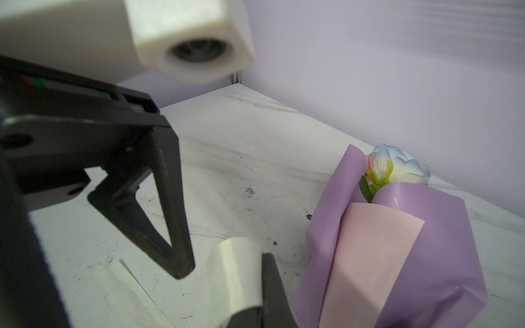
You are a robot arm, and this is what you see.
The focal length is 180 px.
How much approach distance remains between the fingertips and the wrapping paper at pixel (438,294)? 2.6 centimetres
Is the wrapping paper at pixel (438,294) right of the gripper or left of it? right
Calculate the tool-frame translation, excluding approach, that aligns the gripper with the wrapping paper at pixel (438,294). right by 15.2 centimetres, then down by 7.7 centimetres
